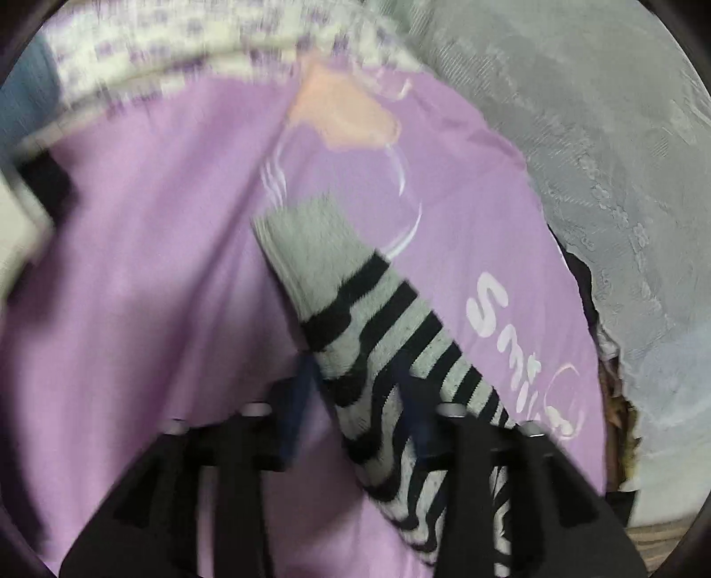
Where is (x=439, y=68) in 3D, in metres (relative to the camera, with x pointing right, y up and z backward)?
(0.177, 0.461, -0.404)

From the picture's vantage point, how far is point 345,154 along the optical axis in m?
0.19

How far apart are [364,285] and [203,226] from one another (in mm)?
89

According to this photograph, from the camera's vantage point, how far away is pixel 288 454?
0.210 feet

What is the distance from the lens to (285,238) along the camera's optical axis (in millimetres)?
137

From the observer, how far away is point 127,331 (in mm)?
76

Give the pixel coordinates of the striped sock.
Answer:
(386, 355)

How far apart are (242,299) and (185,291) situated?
27 mm

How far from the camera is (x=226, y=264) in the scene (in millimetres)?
114

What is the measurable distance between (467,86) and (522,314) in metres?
0.46

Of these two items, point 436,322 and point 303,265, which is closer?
point 303,265

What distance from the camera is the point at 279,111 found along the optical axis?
16.6cm

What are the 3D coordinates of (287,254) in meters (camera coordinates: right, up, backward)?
(-0.033, 0.019, -0.135)

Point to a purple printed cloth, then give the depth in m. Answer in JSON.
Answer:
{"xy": [155, 276], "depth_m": 0.089}

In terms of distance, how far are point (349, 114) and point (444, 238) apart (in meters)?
0.15

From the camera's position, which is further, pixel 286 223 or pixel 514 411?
pixel 514 411

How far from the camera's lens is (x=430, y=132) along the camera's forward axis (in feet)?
0.96

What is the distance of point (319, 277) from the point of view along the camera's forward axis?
0.456 ft

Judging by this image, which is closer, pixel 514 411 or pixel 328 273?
pixel 328 273
